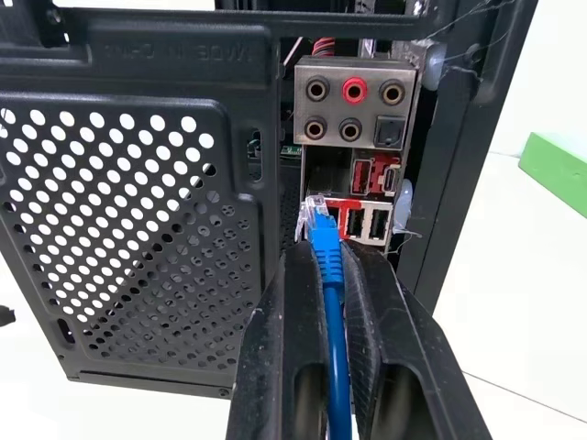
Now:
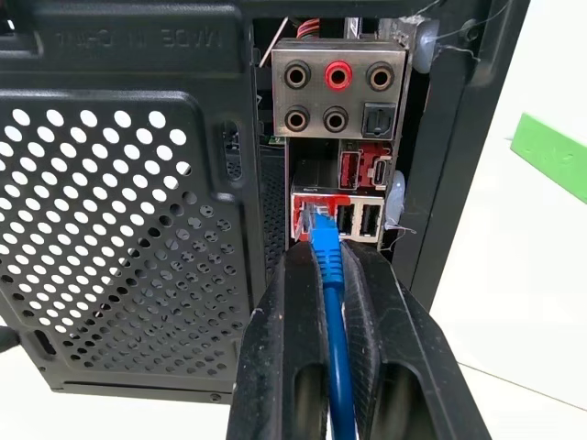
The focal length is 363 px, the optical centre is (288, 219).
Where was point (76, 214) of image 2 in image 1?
[107, 208]
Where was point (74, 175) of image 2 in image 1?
[109, 172]
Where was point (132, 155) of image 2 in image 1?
[163, 156]
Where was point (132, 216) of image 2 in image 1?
[158, 213]
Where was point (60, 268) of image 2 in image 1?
[88, 259]
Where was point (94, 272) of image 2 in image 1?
[118, 264]
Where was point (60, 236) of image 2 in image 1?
[90, 229]
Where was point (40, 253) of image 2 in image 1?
[71, 244]
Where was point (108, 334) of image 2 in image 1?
[126, 325]
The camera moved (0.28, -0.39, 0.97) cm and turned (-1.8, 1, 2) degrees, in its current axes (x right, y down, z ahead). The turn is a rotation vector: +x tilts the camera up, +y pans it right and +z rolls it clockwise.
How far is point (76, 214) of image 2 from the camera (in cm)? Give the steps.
Match in image 1: (107, 208)
Lens distortion: small
Without the rotation = (107, 208) rotated by (1.8, -1, -2) degrees = (98, 203)
Shift in x = 98 - 76 = 22 px
Pixels from centre = 98 - 288 = -190 px
Depth = (focal length × move right - pixels from centre × move ahead) / shift = (363 × 0.28 - (-190) × 0.97) / 22 = (101.64 - (-184.3)) / 22 = 285.94 / 22 = 13.0 cm
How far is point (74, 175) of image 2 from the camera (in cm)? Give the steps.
Match in image 1: (109, 172)
Lens distortion: small
Without the rotation = (109, 172) rotated by (1.8, -1, -2) degrees = (98, 166)
Shift in x = 98 - 74 = 24 px
Pixels from centre = 98 - 288 = -190 px
Depth = (focal length × move right - pixels from centre × move ahead) / shift = (363 × 0.28 - (-190) × 0.97) / 24 = (101.64 - (-184.3)) / 24 = 285.94 / 24 = 11.9 cm
